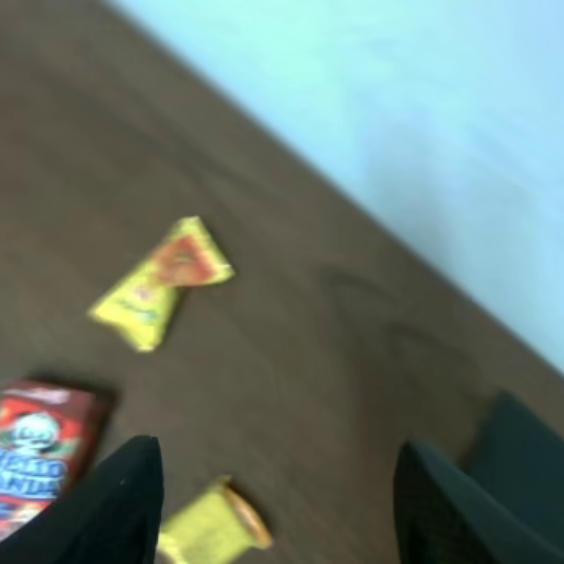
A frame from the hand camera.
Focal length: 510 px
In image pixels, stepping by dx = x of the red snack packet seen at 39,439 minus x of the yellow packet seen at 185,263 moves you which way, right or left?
left
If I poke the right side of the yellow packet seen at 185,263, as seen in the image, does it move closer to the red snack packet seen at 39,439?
yes
